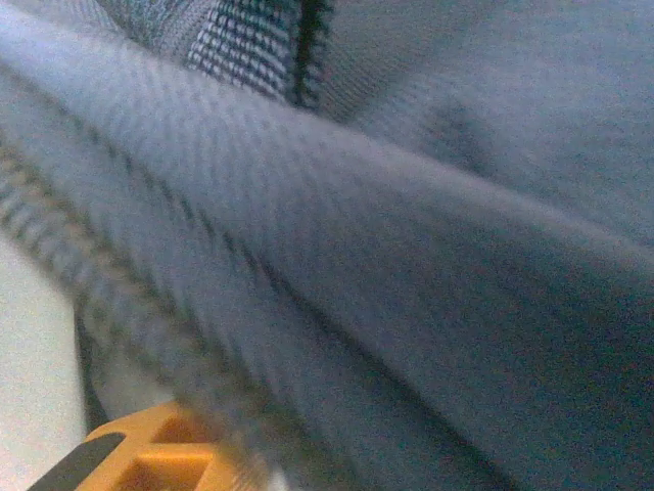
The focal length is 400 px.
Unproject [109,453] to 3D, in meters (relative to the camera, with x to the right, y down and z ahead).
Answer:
(-0.031, 0.031, 0.058)

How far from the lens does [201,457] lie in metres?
0.058

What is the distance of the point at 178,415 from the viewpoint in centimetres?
7.0

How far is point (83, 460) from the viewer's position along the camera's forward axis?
0.186ft

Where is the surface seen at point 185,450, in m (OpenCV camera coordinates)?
(-0.021, 0.031, 0.059)

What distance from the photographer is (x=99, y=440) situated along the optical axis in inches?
2.43

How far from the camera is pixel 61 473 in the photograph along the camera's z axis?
54 mm

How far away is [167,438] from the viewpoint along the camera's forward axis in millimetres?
66

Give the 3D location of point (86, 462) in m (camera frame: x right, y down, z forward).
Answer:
(-0.034, 0.031, 0.056)

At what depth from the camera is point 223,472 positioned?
0.179 ft

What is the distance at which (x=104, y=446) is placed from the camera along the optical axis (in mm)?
60

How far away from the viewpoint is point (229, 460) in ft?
0.187
